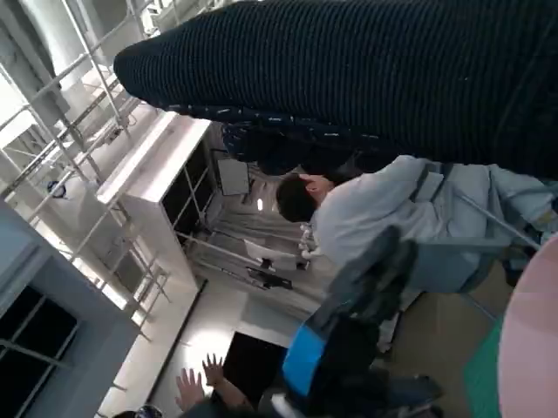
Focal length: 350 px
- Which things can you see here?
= People, raised hands, white grid racks, a chair, dark ribbed fabric, a blurry black and blue object
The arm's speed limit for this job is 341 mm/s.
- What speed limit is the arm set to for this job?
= The arm's speed limit is 341 mm/s.
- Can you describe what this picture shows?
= It is a tilted view of an indoor space with white wire grids, a person in a pale top facing away, a pair of raised hands near the bottom, and a dark ribbed shape across the top.
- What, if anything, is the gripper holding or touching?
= Nothing that can be clearly seen
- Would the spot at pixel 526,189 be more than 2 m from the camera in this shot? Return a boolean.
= False
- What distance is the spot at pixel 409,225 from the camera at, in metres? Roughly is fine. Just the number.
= 1.3
